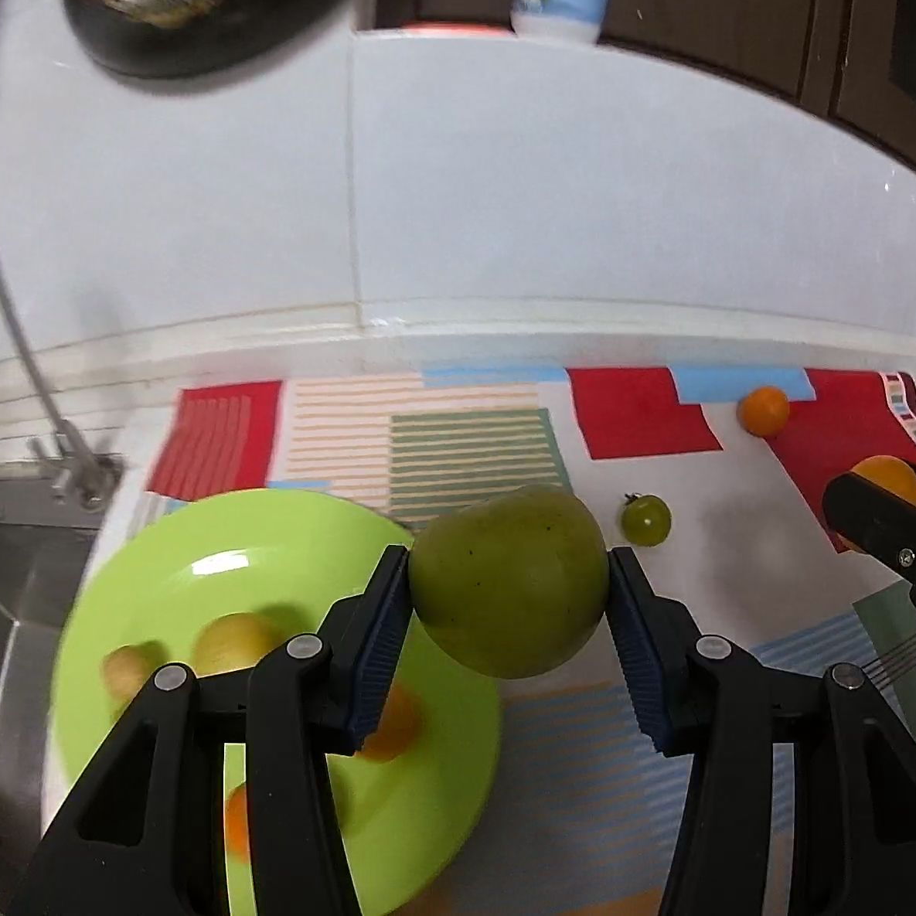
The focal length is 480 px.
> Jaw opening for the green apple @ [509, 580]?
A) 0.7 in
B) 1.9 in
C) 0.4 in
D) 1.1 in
B
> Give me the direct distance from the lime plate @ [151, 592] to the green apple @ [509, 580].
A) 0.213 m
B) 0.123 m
A
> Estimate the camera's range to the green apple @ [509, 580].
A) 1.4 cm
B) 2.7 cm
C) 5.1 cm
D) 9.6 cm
D
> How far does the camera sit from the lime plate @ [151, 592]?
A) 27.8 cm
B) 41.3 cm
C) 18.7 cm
C
